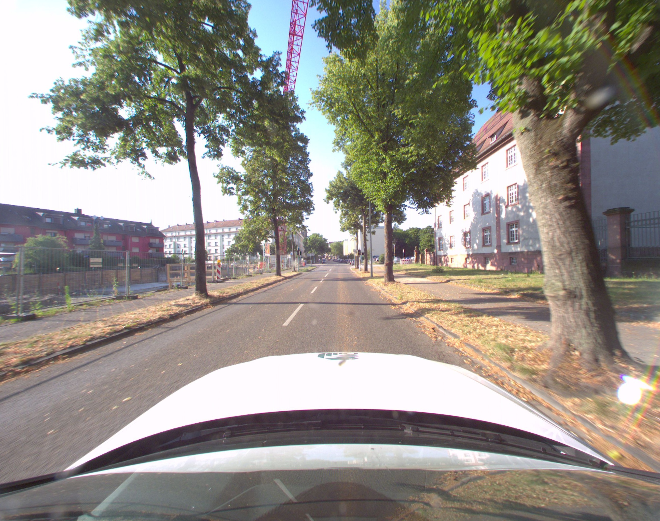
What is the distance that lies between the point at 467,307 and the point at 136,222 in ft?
301

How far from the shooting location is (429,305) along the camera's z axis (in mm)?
7650

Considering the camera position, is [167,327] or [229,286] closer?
[167,327]

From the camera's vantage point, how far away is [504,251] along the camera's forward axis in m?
22.5

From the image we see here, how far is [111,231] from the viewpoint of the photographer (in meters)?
61.8

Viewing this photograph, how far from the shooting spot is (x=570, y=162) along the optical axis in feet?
10.3

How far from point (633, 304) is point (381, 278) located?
13545 mm

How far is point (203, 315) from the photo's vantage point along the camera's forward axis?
24.8 ft

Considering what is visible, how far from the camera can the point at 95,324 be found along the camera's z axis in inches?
240

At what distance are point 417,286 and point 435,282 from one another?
206 centimetres

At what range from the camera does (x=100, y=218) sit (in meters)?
63.5

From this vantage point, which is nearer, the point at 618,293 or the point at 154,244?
the point at 618,293

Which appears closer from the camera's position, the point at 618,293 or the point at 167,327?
the point at 167,327

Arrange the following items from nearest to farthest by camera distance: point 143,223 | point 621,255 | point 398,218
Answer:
point 621,255
point 398,218
point 143,223

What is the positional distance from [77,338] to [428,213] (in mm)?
17008

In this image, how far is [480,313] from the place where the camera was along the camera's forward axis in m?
6.11

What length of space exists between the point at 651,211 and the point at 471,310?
1863 cm

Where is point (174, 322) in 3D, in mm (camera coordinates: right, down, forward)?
(-4337, 1705, 6673)

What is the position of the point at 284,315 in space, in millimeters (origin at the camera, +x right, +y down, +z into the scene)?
(-1404, 1571, 6974)

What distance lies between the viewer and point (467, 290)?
1056 cm

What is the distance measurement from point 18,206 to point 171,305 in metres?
73.7

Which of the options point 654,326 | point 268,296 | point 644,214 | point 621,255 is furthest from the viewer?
point 644,214

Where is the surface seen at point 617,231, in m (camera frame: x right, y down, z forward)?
(15.40, -1.47, 13.45)
